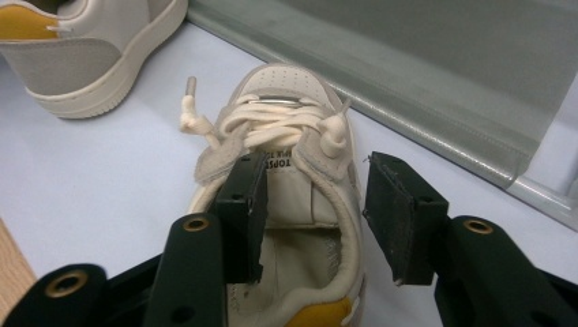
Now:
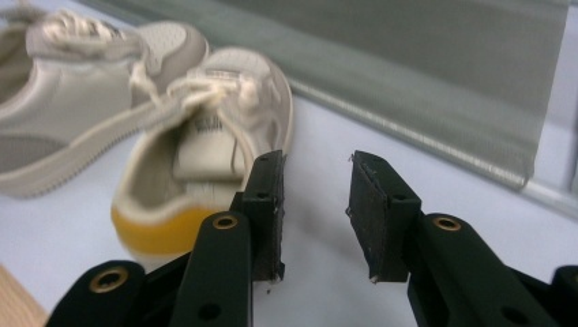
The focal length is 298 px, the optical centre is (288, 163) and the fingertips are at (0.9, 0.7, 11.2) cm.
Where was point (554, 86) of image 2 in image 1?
[574, 83]
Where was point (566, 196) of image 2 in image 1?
[554, 199]
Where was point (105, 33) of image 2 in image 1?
out of view
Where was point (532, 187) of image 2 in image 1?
[518, 186]
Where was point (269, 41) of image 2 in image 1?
[274, 21]
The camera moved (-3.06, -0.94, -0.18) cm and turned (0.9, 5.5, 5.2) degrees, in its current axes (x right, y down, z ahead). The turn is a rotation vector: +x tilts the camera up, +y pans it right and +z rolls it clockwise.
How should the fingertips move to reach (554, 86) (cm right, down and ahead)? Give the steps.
Same point in image 1: (574, 83)
Lens distortion: small
Without the rotation = (574, 83) rotated by (-0.9, -5.5, -5.2) degrees = (515, 72)
Shift in x = 515 - 554 = -39 px
Pixels from centre = 515 - 288 = 227 px
Depth = (focal length * move right - pixels from centre * move ahead) / shift = (298 * (-3.06) - 227 * (-0.18)) / (-39) = (-911.88 - (-40.86)) / (-39) = -871.02 / (-39) = 22.3 cm
Right of the camera ~ 20.1 cm
Down from the camera ~ -5.8 cm
From the fingertips = (right, down, depth) - fingertips = (20.1, -5.8, 22.3) - (0.9, 0.7, 11.2) = (19.2, -6.5, 11.1) cm
Between the fingers? no
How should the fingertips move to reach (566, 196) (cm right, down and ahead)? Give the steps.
Same point in image 1: (554, 199)
Lens distortion: small
Without the rotation = (554, 199) rotated by (-0.9, -5.5, -5.2) degrees = (509, 180)
Shift in x = 509 - 566 = -57 px
Pixels from centre = 509 - 288 = 221 px
Depth = (focal length * move right - pixels from centre * move ahead) / shift = (298 * (-3.06) - 221 * (-0.18)) / (-57) = (-911.88 - (-39.78)) / (-57) = -872.1 / (-57) = 15.3 cm
Right of the camera ~ 14.4 cm
Down from the camera ~ 1.8 cm
From the fingertips = (right, down, depth) - fingertips = (14.4, 1.8, 15.3) - (0.9, 0.7, 11.2) = (13.5, 1.1, 4.1) cm
Between the fingers? no
